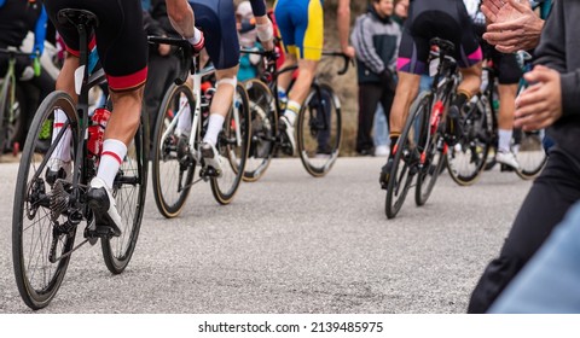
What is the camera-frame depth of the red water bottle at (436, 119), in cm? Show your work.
Opposite edges: (440, 100), (431, 133)
Actual size across the view ≈ 24.8 cm
Apparent size = sqrt((440 - 431)^2 + (133 - 100)^2) = 34 px
Focal length ≈ 1200 px
Depth = focal length * actual size / apparent size = 1200 * 24.8 / 34 = 875.3 cm
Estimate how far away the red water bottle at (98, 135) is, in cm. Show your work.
Opposite edges: (102, 108), (90, 154)
Actual size across the view ≈ 20.4 cm
Apparent size = sqrt((102 - 90)^2 + (154 - 108)^2) = 48 px
Depth = focal length * actual size / apparent size = 1200 * 20.4 / 48 = 510.0 cm
